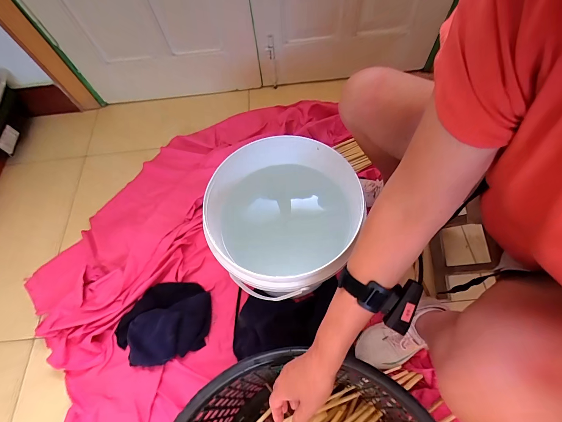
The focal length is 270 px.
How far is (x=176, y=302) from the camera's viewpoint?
69.7 centimetres

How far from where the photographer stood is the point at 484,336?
0.28 m

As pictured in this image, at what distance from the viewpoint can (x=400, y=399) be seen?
1.412ft

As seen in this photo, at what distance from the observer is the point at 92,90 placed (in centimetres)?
100.8

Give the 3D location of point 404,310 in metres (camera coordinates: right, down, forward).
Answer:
(0.160, 0.129, 0.351)

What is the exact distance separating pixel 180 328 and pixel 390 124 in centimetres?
63.0

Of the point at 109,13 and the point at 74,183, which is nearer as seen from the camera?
the point at 109,13

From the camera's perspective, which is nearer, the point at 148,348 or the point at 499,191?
the point at 499,191

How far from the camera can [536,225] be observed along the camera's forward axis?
23.8 centimetres

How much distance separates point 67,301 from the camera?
2.362 ft

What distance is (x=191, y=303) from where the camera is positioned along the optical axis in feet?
2.28

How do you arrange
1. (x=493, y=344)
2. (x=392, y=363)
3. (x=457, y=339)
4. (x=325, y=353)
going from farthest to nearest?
(x=392, y=363), (x=325, y=353), (x=457, y=339), (x=493, y=344)

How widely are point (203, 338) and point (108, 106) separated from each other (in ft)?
2.95

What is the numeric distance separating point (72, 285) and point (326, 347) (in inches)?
29.14

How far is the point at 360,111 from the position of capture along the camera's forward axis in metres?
0.43

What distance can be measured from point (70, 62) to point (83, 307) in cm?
79.8

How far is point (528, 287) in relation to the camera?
1.112 feet

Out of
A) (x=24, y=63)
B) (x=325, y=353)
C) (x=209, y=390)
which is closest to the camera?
(x=325, y=353)

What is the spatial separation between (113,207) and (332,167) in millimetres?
676

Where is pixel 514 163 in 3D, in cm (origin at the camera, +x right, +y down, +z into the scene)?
(19.7, -4.0, 22.8)

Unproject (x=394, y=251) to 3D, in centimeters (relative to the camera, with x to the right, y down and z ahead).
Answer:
(13.5, 4.8, 32.3)

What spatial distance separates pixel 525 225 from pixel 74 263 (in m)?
0.99
